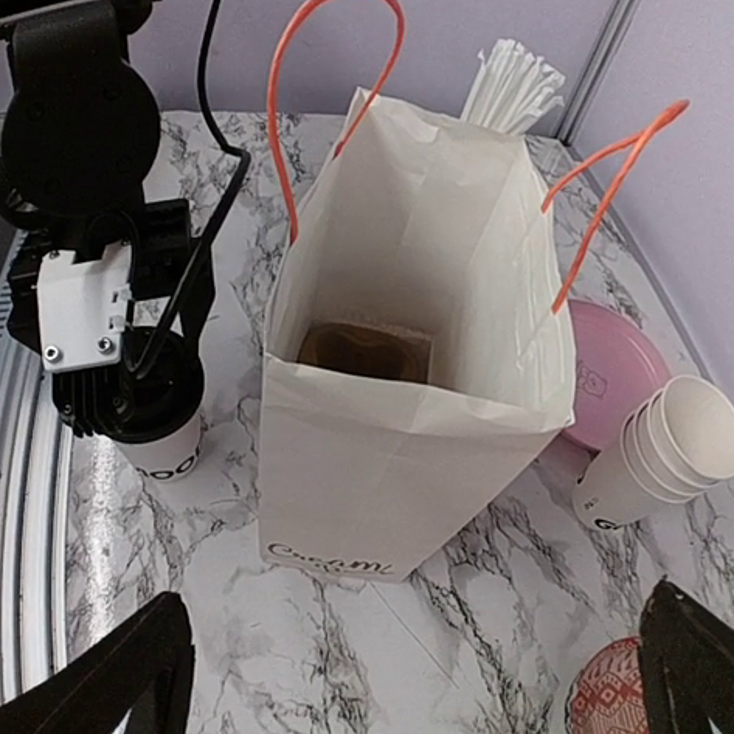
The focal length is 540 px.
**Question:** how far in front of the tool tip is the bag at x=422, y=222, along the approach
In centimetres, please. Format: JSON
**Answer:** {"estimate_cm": 31.2}

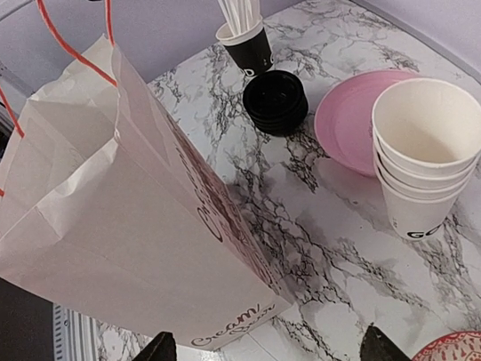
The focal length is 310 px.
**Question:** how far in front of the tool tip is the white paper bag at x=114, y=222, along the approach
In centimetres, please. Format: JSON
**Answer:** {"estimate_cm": 5.4}

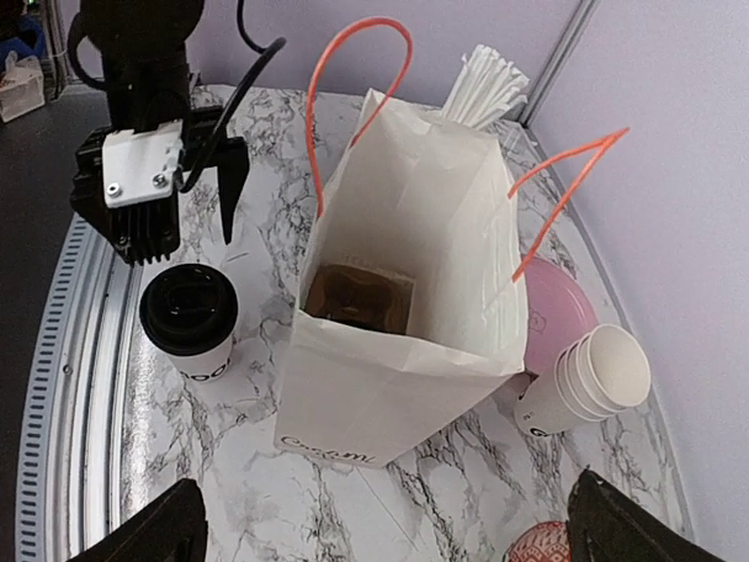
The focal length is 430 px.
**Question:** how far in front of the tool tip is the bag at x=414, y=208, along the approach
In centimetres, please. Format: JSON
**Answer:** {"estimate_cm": 32.4}

